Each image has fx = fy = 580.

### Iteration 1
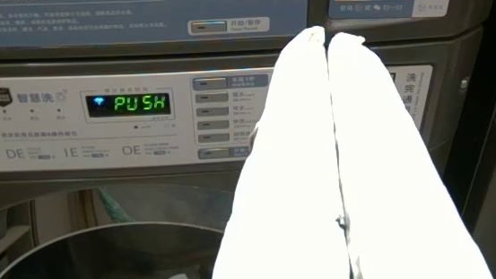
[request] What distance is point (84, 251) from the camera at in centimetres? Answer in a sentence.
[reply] Point (84, 251) has a depth from the camera of 67.3 centimetres.
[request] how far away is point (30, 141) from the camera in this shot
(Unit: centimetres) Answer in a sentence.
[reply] The camera is separated from point (30, 141) by 53.3 centimetres.

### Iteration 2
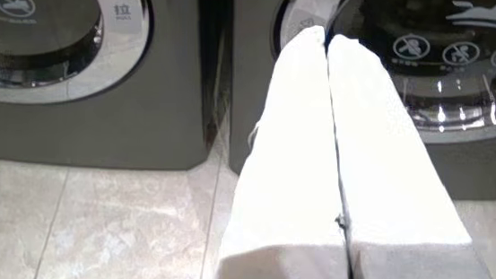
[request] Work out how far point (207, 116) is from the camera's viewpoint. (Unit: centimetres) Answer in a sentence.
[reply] The camera is separated from point (207, 116) by 117.8 centimetres.
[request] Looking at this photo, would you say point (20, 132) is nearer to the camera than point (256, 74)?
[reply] no
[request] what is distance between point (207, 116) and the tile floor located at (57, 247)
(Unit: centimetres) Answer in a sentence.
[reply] The actual distance between point (207, 116) and the tile floor located at (57, 247) is close to 42.0 centimetres.
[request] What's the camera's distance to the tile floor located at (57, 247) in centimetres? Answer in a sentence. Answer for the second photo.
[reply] The range from the camera to the tile floor located at (57, 247) is 126.3 centimetres.
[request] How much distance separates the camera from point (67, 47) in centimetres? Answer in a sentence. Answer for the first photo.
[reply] The estimated depth of point (67, 47) from the camera is 46.9 centimetres.
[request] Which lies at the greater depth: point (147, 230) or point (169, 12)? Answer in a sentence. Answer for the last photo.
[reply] From the camera's viewpoint, the farther of point (147, 230) and point (169, 12) is point (147, 230).
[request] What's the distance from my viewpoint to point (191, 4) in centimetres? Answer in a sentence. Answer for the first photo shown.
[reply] The distance between the lens and point (191, 4) is 44.8 centimetres.
